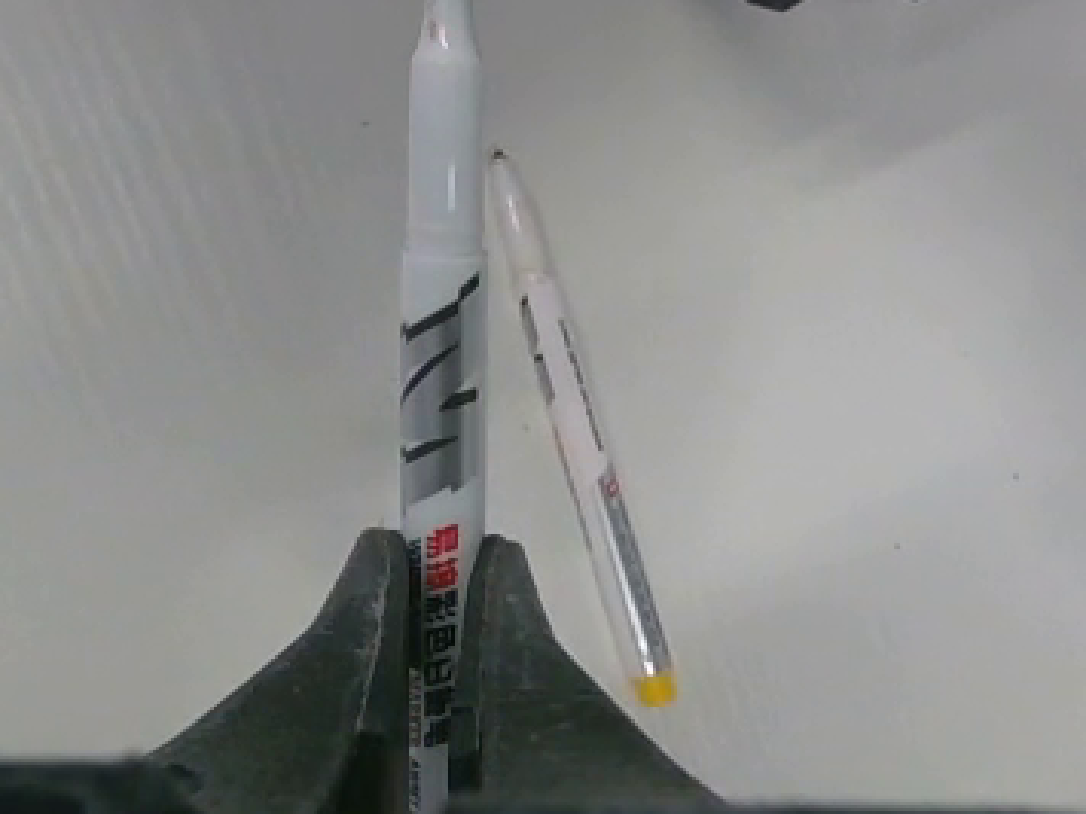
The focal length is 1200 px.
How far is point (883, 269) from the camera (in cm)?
29.9
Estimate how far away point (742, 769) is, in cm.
28.3
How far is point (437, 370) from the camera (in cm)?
13.5
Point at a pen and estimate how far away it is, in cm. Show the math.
Pixel: (544, 306)
Endpoints: (497, 153), (658, 706)
Size in pixels = √((658 - 497)² + (706 - 153)²) = 576 px
Real size ≈ 13.0 cm
Depth = focal length · real size / size in pixels = 1200 · 13.0 / 576 = 27.1 cm
